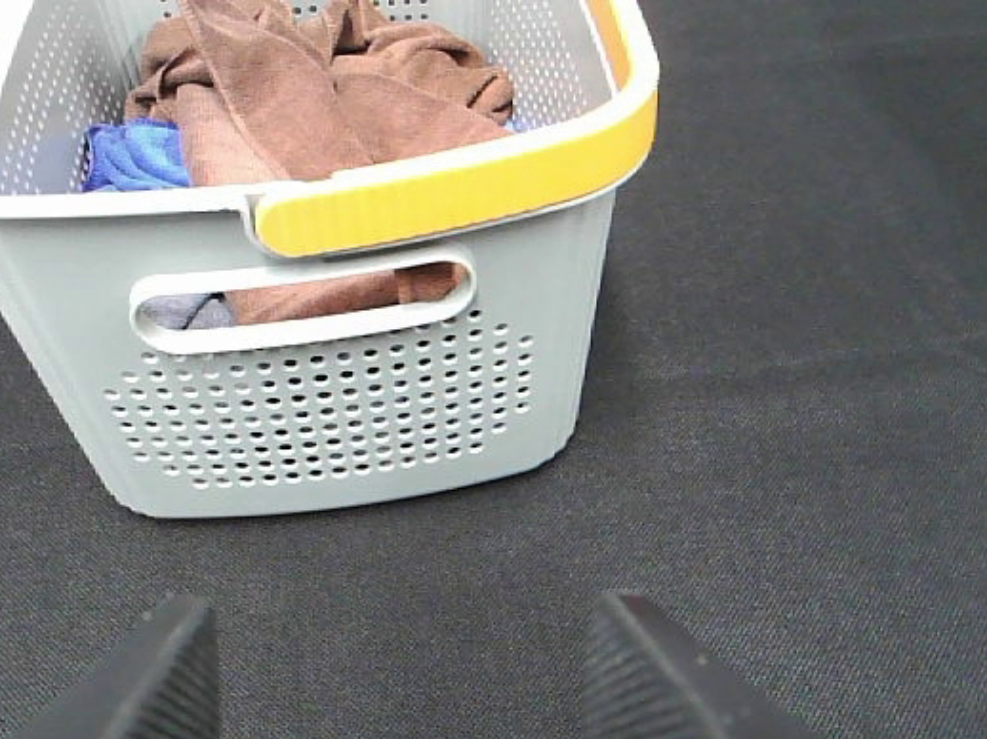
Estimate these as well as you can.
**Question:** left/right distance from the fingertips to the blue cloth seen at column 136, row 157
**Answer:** 13 centimetres left

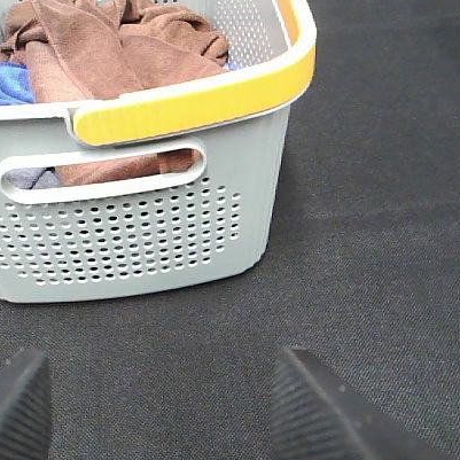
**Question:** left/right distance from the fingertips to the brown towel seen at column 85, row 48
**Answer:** 6 centimetres left

